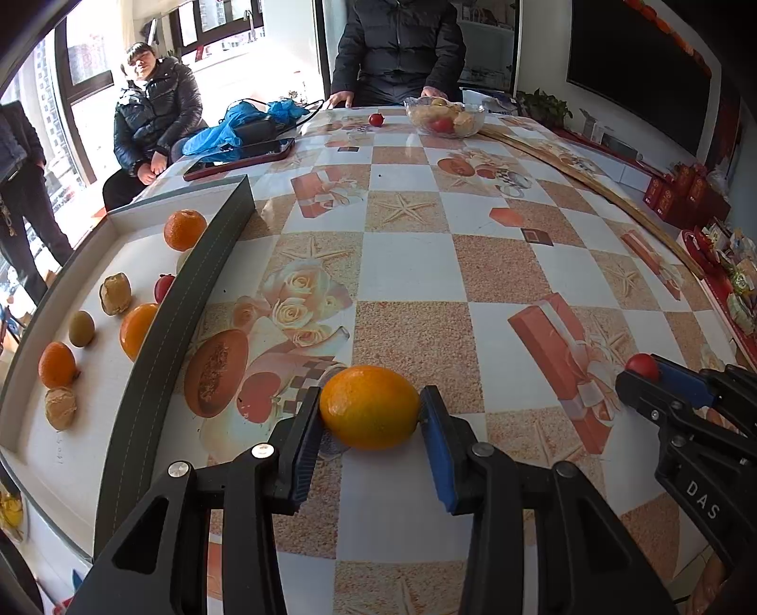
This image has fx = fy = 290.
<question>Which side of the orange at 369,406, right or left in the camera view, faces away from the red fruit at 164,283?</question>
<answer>right</answer>
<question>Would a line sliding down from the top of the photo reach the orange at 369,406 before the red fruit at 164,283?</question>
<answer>no</answer>
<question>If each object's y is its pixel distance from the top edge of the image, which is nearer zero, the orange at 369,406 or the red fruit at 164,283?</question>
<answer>the red fruit</answer>
